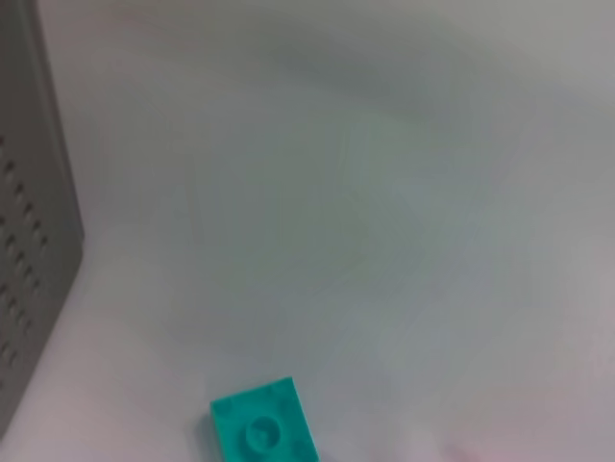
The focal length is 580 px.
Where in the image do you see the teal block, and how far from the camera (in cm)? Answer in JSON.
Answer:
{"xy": [264, 429], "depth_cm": 21.2}

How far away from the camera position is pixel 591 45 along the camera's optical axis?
35.3cm

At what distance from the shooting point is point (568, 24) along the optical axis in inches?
14.10

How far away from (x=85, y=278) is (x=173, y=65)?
117 mm

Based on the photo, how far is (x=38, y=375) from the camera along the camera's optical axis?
21.5cm

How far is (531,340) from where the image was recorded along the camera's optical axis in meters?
0.258

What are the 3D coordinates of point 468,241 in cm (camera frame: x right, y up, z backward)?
(7.8, -0.3, -27.5)

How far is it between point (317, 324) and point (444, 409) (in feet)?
0.199

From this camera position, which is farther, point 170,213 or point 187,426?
point 170,213

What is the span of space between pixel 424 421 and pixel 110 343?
126mm

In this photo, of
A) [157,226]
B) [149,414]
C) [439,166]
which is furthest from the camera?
[439,166]

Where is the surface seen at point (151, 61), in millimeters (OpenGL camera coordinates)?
(-73, 85, -287)

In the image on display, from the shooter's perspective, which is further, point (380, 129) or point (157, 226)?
point (380, 129)

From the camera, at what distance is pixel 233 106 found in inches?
11.22

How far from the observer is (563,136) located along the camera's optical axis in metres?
0.316

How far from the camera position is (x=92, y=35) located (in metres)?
0.287

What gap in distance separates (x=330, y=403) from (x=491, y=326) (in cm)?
8.1

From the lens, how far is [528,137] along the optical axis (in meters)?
0.311
